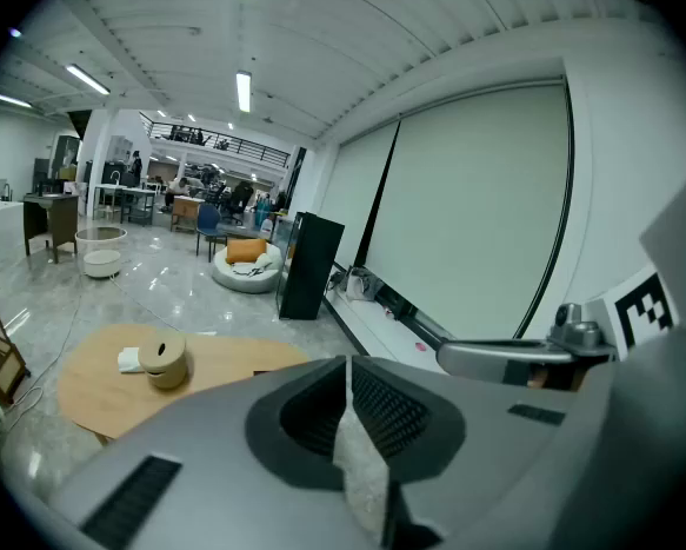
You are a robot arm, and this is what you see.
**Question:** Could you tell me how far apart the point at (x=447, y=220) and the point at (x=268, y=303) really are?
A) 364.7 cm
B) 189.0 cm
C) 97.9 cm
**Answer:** B) 189.0 cm

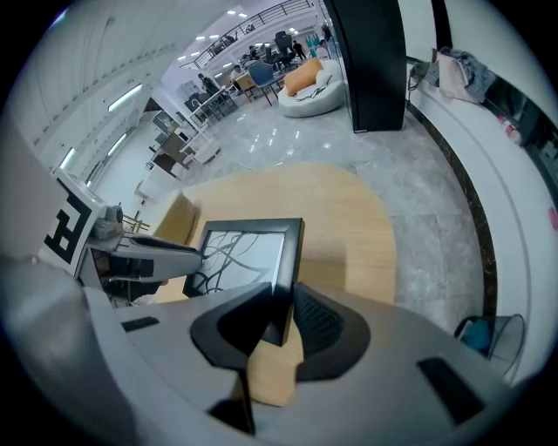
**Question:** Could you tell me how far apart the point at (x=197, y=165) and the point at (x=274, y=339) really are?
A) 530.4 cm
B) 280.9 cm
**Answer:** B) 280.9 cm

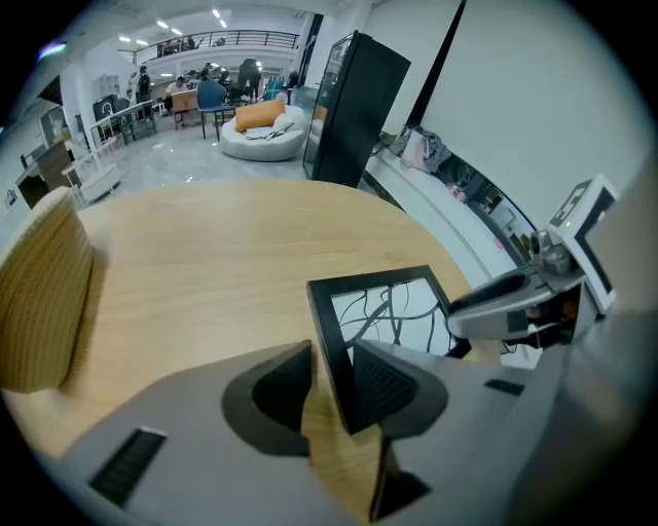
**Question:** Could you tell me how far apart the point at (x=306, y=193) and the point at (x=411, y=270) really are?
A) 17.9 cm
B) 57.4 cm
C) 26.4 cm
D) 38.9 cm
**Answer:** A) 17.9 cm

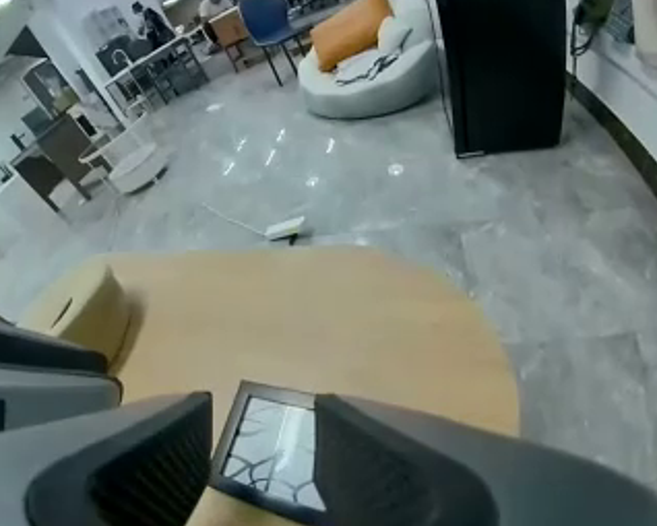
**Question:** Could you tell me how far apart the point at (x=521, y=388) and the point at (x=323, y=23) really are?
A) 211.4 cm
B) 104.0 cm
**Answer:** A) 211.4 cm

